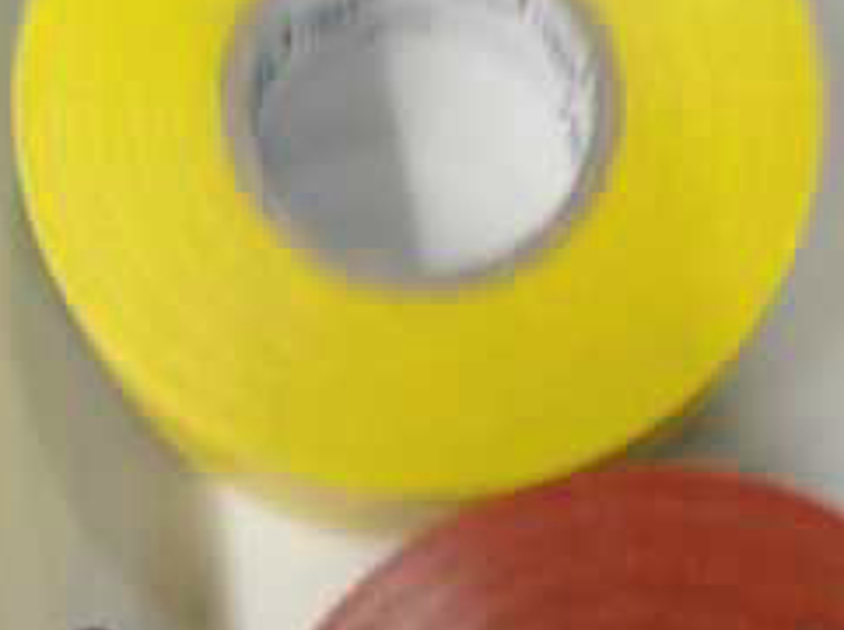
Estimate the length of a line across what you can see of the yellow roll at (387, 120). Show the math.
Physical span ≈ 7.4 cm
Edge pixels: (15, 120), (821, 120)
Span in pixels = 821 − 15 = 806 px
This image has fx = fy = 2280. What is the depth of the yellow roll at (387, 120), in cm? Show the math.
Depth = focal length × physical span / span in pixels = 2280 × 7.4 / 806 = 20.9 cm
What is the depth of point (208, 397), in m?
0.20
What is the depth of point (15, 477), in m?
0.22
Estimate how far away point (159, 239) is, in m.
0.21
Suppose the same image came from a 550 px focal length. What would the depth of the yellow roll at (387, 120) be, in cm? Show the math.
Depth = focal length × physical span / span in pixels = 550 × 7.4 / 806 = 5.0 cm
